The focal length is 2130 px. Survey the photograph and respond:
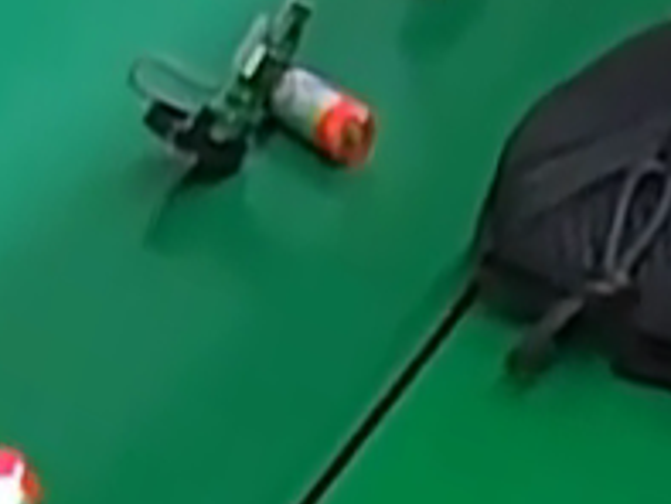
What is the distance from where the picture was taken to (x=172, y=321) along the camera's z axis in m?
0.58

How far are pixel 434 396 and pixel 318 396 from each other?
0.10m

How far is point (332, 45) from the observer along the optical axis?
2.422 ft

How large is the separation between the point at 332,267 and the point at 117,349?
64 millimetres

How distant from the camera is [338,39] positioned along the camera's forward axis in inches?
29.01

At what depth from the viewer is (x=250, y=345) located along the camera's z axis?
58.7cm

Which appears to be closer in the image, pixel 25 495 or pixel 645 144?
pixel 25 495

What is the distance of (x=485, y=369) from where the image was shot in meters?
0.50

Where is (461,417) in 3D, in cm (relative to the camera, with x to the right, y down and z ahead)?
(2.8, 3.7, 49.1)

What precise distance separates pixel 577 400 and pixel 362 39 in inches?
10.49

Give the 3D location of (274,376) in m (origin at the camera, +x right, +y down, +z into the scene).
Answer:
(-0.017, 0.034, 0.589)

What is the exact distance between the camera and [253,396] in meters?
0.59

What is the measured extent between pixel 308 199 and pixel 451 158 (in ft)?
0.61

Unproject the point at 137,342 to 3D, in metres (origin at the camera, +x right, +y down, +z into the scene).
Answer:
(-0.054, 0.025, 0.587)

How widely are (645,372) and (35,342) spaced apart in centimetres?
17.7

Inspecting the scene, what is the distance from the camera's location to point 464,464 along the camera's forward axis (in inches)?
18.99

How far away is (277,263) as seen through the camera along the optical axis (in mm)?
576

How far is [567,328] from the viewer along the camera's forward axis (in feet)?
1.61

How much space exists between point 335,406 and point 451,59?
0.18 m
